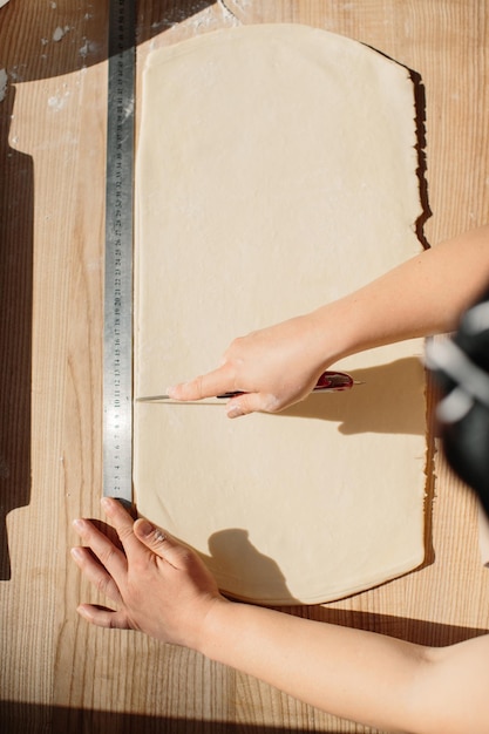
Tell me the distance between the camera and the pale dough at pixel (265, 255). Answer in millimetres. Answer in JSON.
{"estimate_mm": 869}
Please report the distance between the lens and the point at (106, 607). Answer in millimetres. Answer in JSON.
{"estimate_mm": 889}
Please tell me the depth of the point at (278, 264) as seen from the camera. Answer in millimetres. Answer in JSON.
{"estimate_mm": 868}
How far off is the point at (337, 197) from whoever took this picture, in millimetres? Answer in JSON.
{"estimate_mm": 871}
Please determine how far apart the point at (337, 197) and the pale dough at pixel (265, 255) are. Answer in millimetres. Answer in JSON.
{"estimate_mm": 88}
